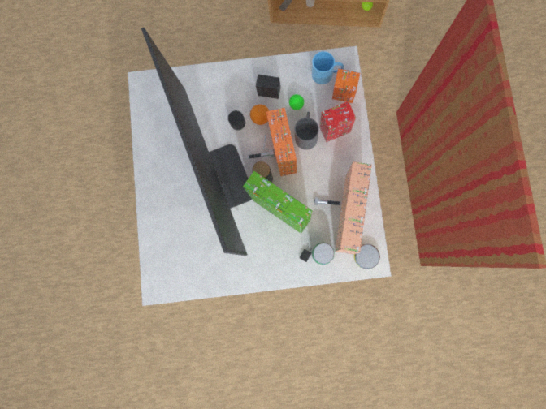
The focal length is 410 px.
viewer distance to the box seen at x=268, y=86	143cm
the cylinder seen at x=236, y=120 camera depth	146cm
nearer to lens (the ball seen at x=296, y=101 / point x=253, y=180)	point x=253, y=180
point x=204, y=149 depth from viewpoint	125cm
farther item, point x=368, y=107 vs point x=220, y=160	point x=368, y=107
